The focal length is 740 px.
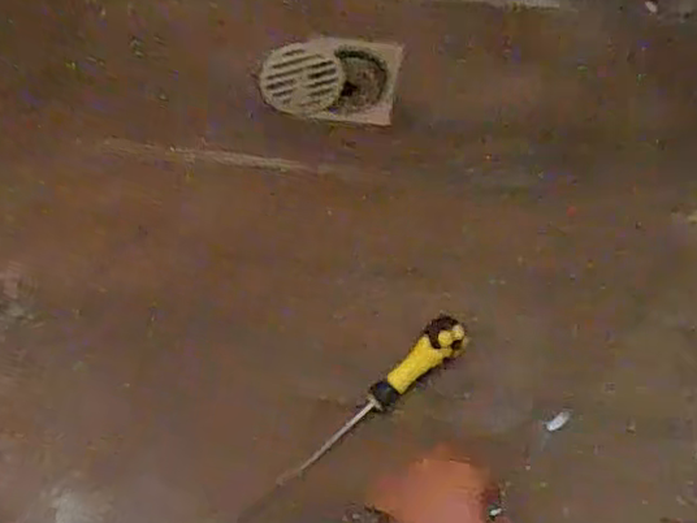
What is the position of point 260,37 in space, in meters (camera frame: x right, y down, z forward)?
(-0.103, -0.263, 0.876)

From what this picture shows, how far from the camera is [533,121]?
2.564 feet

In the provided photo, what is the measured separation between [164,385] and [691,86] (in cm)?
59.7

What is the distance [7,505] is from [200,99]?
434mm

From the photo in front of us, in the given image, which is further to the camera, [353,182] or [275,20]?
[275,20]

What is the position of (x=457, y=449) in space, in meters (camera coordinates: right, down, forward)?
(0.098, 0.170, 0.669)

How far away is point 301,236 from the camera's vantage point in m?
0.776

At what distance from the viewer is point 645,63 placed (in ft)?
2.481

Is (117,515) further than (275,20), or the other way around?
(275,20)

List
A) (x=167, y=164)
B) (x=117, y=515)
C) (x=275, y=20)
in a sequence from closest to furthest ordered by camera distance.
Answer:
(x=117, y=515) → (x=167, y=164) → (x=275, y=20)

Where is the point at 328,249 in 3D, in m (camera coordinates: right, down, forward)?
(-0.021, -0.013, 0.776)

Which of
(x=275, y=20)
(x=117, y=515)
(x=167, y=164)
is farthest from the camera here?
(x=275, y=20)

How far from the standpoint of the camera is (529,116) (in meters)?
0.784

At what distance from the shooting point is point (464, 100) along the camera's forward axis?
0.804 metres

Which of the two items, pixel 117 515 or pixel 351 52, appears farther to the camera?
pixel 351 52

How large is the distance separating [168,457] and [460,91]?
482 millimetres

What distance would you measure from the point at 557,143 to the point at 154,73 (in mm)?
440

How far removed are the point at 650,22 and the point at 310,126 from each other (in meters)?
0.373

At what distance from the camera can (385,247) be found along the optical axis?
77.3 centimetres

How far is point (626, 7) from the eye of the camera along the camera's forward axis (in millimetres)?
787

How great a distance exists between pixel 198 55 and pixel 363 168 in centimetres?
23.7

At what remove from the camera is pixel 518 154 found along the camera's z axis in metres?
0.773

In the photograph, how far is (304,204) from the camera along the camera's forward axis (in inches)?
30.64
